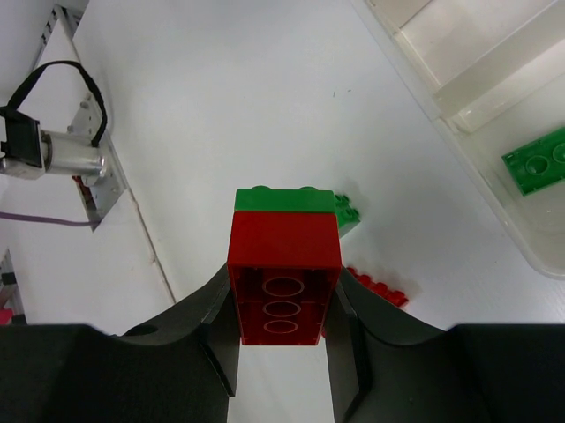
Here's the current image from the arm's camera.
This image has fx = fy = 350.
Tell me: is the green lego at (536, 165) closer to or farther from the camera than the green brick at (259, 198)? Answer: farther
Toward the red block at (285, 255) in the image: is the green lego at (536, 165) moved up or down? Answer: down
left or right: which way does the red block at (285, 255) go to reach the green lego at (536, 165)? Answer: right
